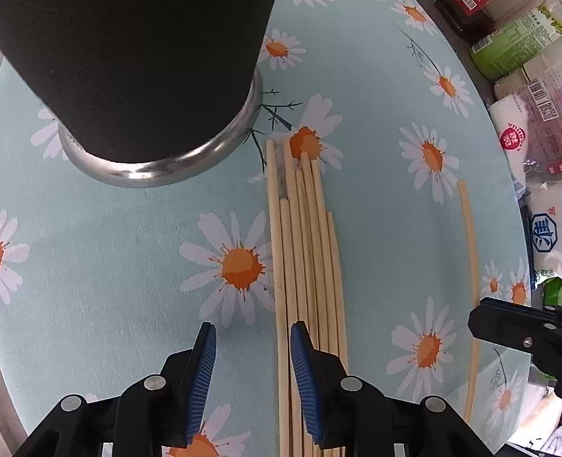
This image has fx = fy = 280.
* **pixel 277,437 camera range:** 12.4cm
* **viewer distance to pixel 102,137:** 9.5cm
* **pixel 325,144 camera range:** 15.8cm
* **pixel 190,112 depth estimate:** 10.0cm
